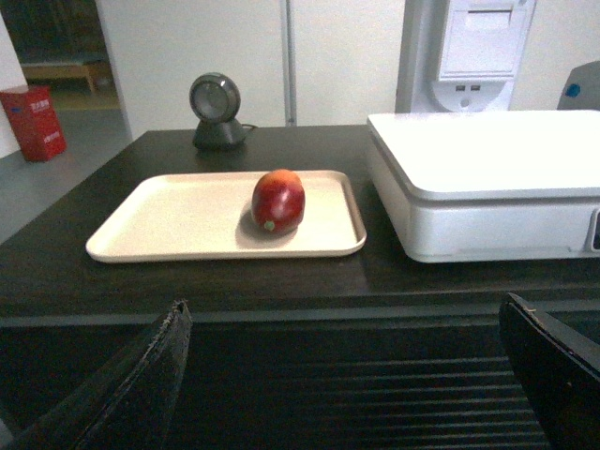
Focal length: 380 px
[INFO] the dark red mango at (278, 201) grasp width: 6.0 cm.
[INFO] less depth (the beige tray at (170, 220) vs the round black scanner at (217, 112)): The beige tray.
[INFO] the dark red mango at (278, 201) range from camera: 40.8 cm.
